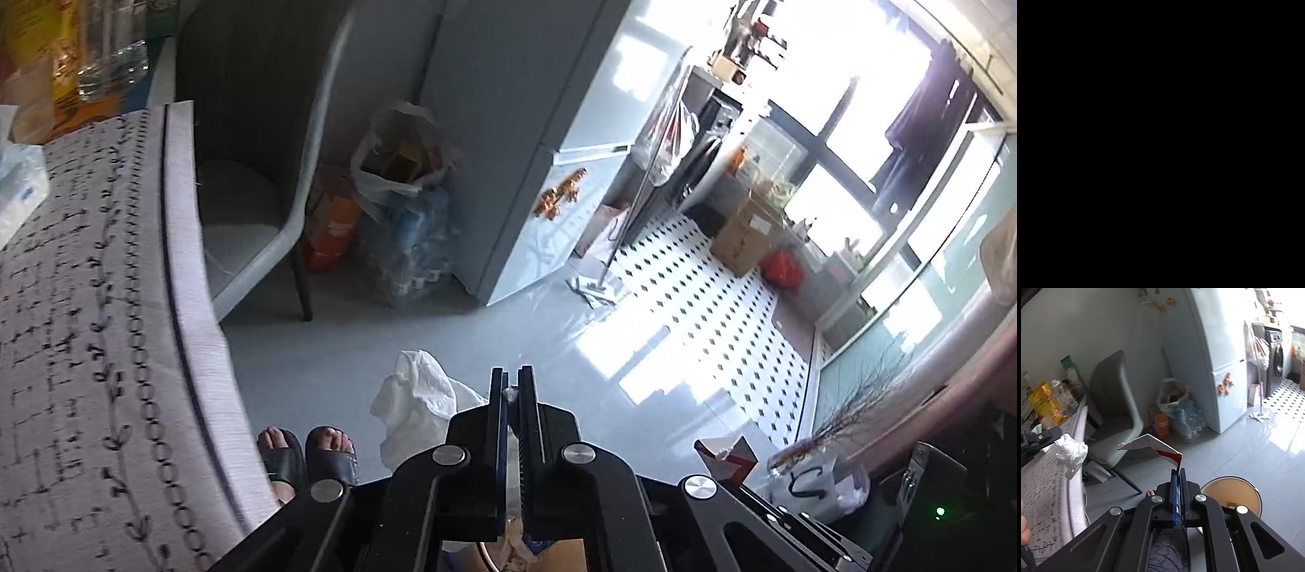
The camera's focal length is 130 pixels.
<question>Please determine how far apart the refrigerator at (1222, 375) and the chair at (1115, 410) are.</question>
<answer>829 millimeters</answer>
<question>What depth does the camera see the trash bin at (1232, 495) at?</question>
<answer>456 millimeters</answer>
<question>Which one is more in the foreground, the refrigerator at (1222, 375) or the chair at (1115, 410)?</question>
<answer>the refrigerator</answer>
<question>What's the range from the camera to the spot at (1257, 349)?</question>
<answer>853 millimeters</answer>
<question>I need to know: is the spot at (1273, 383) over 800 millimeters from the camera? Return a boolean.</question>
<answer>true</answer>
